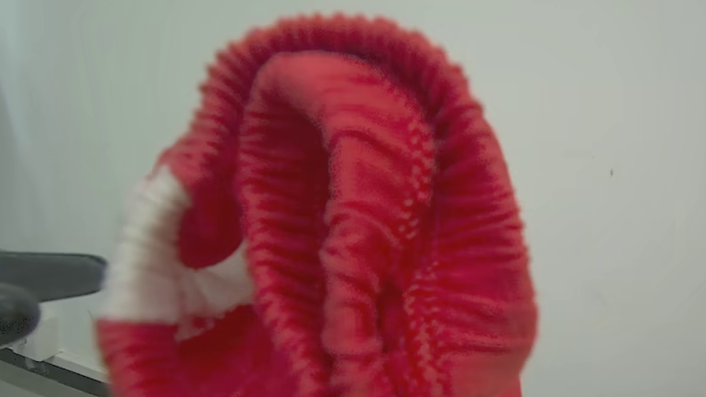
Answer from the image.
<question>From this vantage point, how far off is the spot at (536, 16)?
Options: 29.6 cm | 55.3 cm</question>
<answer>55.3 cm</answer>
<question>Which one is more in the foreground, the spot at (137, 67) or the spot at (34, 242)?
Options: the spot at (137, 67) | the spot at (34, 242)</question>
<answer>the spot at (137, 67)</answer>
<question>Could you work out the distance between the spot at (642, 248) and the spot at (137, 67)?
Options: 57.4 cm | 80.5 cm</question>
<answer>80.5 cm</answer>
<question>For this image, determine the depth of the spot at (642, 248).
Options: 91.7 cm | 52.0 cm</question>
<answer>52.0 cm</answer>
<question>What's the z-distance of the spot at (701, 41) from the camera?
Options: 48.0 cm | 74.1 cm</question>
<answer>48.0 cm</answer>
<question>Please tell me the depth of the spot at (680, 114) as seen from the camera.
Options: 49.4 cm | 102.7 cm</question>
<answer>49.4 cm</answer>
